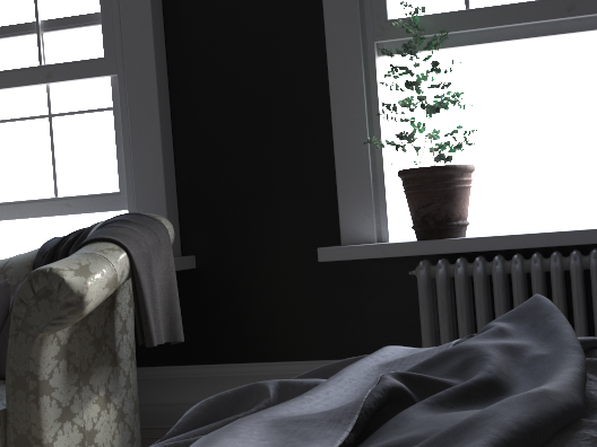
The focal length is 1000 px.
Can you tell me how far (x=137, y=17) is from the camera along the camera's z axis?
530 centimetres

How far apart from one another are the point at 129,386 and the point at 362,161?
155 cm

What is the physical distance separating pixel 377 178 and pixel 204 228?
1.01 meters

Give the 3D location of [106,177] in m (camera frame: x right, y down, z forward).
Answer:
(-1.03, -0.25, 5.51)

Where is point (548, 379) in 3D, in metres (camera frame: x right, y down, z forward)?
(0.41, 0.26, 1.63)

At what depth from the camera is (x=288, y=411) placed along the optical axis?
1667mm

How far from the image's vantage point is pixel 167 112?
5.37 m

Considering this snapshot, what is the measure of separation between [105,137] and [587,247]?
2.61 m

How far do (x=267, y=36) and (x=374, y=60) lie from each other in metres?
0.64

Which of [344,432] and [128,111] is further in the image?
[128,111]

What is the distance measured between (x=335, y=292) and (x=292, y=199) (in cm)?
53

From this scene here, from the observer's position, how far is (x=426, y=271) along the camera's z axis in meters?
4.61

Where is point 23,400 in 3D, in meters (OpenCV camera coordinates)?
(-1.01, 0.65, 3.77)

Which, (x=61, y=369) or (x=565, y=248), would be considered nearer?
(x=61, y=369)

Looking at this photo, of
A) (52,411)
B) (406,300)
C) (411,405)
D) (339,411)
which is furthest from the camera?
(406,300)

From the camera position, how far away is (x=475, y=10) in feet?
15.6

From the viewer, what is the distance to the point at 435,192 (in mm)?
4618

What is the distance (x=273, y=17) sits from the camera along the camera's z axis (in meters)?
5.21

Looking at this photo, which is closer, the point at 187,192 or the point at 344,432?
the point at 344,432

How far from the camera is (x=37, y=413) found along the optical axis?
376 centimetres

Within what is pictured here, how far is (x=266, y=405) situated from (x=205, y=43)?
3.65 metres

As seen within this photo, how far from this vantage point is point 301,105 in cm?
516

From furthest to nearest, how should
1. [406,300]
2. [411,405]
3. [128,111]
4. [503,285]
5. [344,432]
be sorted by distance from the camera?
1. [128,111]
2. [406,300]
3. [503,285]
4. [411,405]
5. [344,432]
